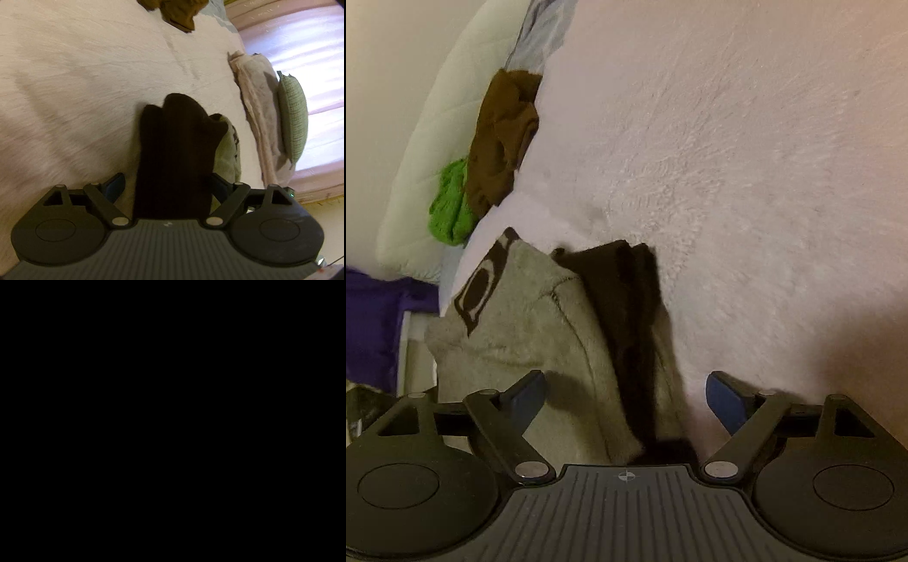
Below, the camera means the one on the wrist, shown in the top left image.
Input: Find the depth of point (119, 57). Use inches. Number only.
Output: 6.7
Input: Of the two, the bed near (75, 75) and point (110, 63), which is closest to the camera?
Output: bed near (75, 75)
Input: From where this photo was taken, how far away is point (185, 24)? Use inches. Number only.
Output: 11.9
